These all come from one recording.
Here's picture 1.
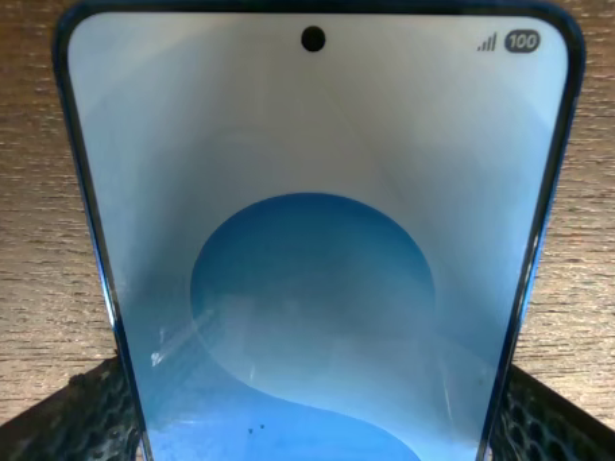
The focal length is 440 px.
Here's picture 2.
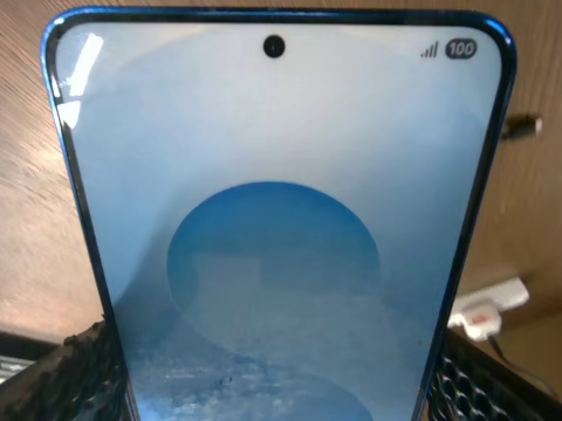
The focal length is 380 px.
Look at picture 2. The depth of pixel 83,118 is 3 in.
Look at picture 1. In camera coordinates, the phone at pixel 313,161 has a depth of 3 in.
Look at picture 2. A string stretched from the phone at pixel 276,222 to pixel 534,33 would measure 9 in.
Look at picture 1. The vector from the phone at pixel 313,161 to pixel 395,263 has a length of 1 in.
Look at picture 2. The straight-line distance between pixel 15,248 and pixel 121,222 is 10 in.
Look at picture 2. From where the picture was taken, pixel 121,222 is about 3 in away.
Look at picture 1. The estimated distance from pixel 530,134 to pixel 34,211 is 4 in.
